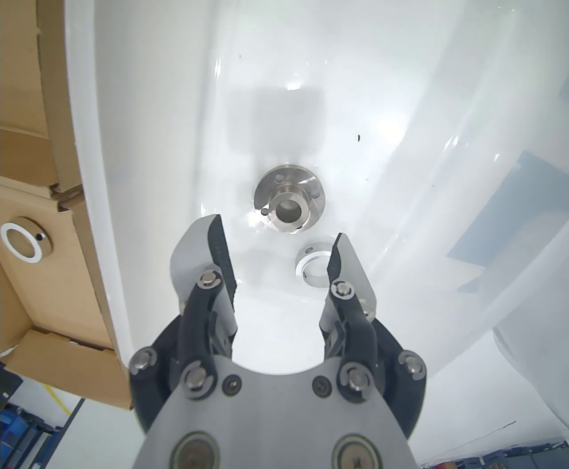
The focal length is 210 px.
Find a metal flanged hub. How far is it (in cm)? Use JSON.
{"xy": [289, 194], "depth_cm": 14.7}
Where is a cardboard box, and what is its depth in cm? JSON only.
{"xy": [56, 315], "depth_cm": 28.2}
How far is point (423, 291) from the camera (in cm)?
22.2
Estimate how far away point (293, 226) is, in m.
0.162
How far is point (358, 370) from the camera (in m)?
0.060
